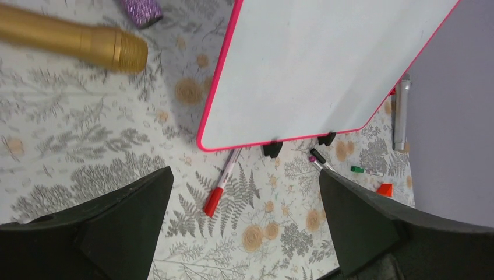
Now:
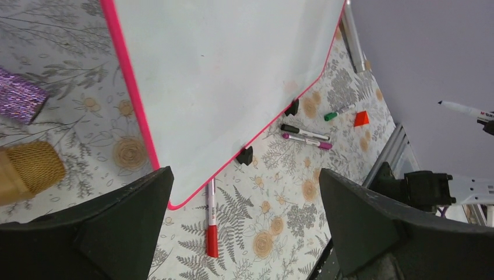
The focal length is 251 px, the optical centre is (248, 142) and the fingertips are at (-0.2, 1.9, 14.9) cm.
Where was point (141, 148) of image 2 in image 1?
[197, 93]
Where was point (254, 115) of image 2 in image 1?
[295, 124]
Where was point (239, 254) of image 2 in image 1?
[228, 230]
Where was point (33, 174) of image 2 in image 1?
[128, 53]
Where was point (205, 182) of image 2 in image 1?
[232, 147]
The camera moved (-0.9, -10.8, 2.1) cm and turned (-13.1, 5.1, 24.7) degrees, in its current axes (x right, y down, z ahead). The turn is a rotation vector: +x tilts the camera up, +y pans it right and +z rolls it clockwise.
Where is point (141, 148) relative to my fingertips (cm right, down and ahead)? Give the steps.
In image 1: (197, 93)
Lens distortion: small
Corrected for the turn = (197, 93) rotated by (13.1, -5.1, -24.7) degrees = (139, 63)
Shift in y = 63 - 148 = -85 px
Pixels from centre = 63 - 142 = -79 px
Depth = (focal length · move down - pixels from centre · move ahead) / shift = (251 · (-10.8) - (-79) · 2.1) / (-85) = (-2710.8 - (-165.9)) / (-85) = -2544.9 / (-85) = 29.9 cm
Right of the camera = (x - centre x) · depth / focal length = (141 - 248) · 29.9 / 251 = -12.7 cm
Down from the camera = (y - centre y) · depth / focal length = (148 - 142) · 29.9 / 251 = 0.7 cm
Offset = (right, down, depth) - fingertips = (-12.7, 0.7, 29.9) - (-0.2, 1.9, 14.9) = (-12.5, -1.2, 15.0) cm
Would closing now pinch that exact spot? no
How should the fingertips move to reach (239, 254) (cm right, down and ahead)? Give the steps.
In image 1: (228, 230)
Lens distortion: small
Corrected for the turn = (228, 230) rotated by (13.1, -5.1, -24.7) degrees = (233, 176)
Shift in y = 176 - 254 = -78 px
Pixels from centre = 176 - 142 = 34 px
Depth = (focal length · move down - pixels from centre · move ahead) / shift = (251 · (-10.8) - 34 · 2.1) / (-78) = (-2710.8 - 71.4) / (-78) = -2782.2 / (-78) = 35.7 cm
Right of the camera = (x - centre x) · depth / focal length = (239 - 248) · 35.7 / 251 = -1.3 cm
Down from the camera = (y - centre y) · depth / focal length = (254 - 142) · 35.7 / 251 = 15.9 cm
Offset = (right, down, depth) - fingertips = (-1.3, 15.9, 35.7) - (-0.2, 1.9, 14.9) = (-1.1, 14.0, 20.8) cm
Would closing now pinch that exact spot? no
